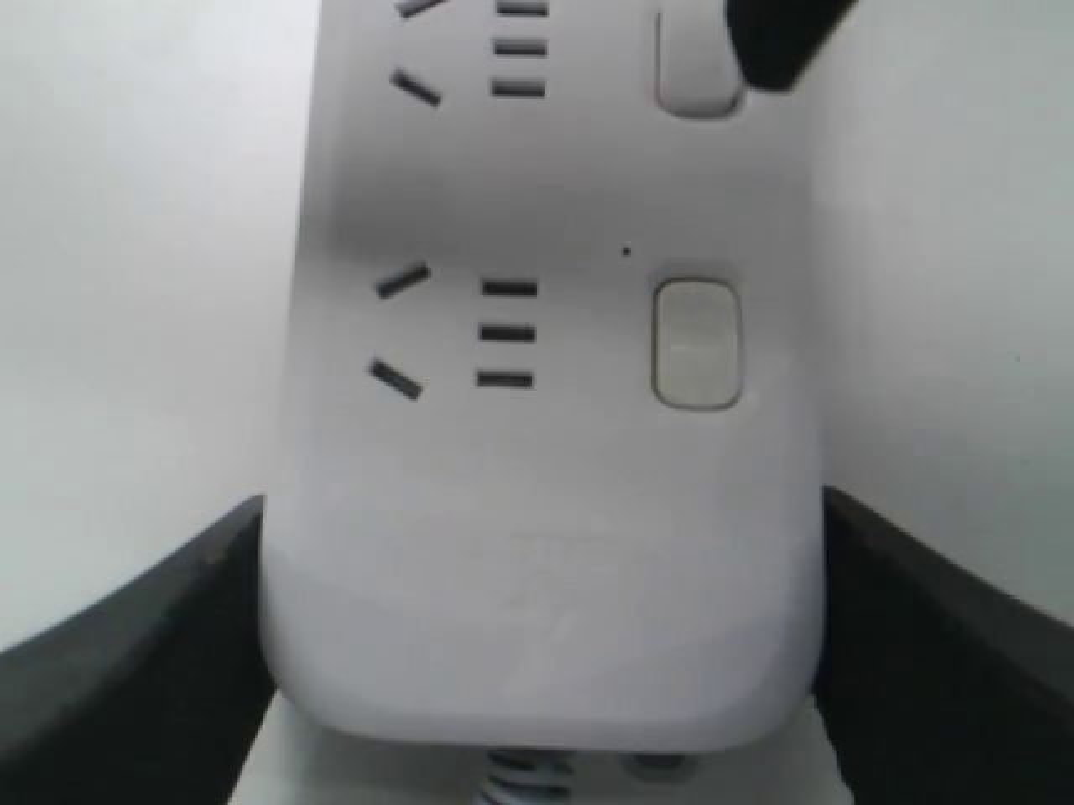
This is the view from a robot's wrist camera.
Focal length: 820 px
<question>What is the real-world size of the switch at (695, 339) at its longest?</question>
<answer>approximately 16 millimetres</answer>
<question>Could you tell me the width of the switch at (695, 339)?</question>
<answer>approximately 10 millimetres</answer>
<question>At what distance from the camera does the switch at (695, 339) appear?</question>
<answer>approximately 103 millimetres</answer>
